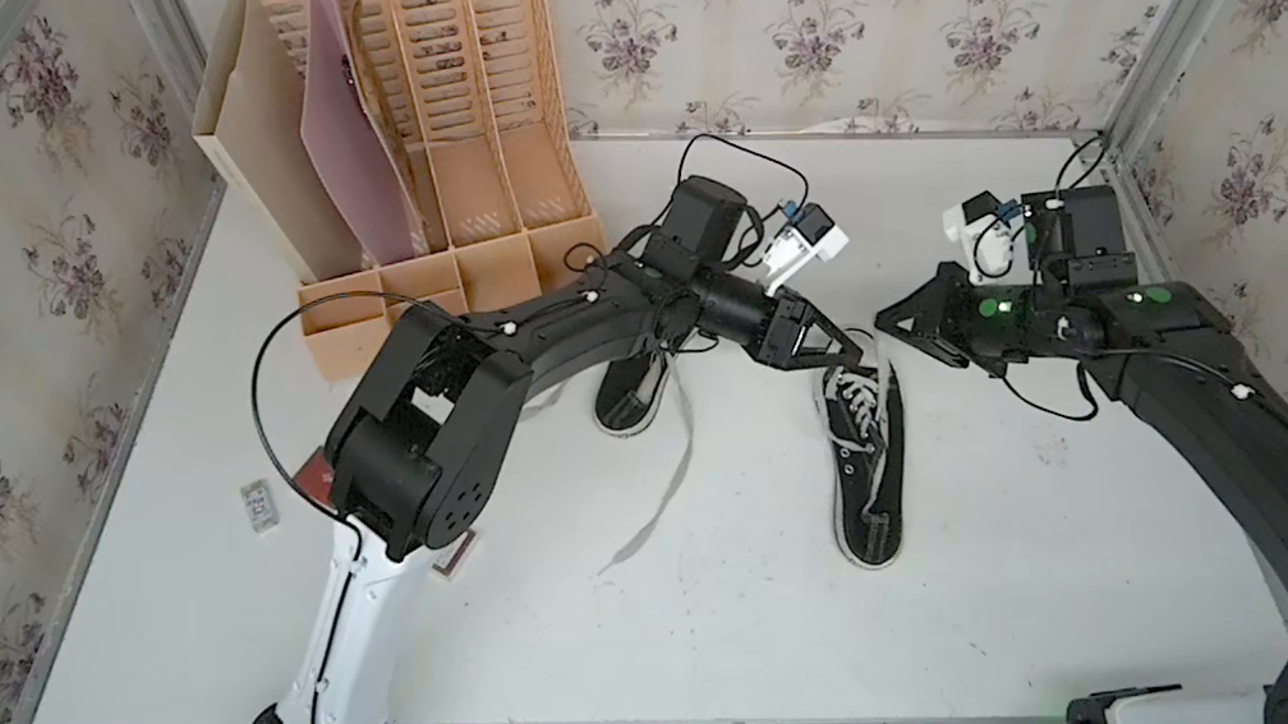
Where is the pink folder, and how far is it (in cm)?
(383, 224), 97.1 cm
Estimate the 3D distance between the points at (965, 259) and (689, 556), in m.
0.38
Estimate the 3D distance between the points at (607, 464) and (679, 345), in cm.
14.5
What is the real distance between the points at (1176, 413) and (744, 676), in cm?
45.9
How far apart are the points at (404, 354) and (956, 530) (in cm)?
59.3
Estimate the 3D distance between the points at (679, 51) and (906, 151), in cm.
34.1
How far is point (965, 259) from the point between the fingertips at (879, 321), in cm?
11.3
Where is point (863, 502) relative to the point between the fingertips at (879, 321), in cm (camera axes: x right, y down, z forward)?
-0.4, 17.7, 4.8
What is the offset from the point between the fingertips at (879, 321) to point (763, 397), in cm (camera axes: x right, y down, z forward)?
-8.5, 9.6, 15.0
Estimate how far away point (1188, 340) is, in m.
0.57
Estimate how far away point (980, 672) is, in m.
0.82
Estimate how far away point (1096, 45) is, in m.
1.17
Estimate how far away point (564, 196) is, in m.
1.17
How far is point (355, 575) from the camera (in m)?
0.58
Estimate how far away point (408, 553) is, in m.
0.57
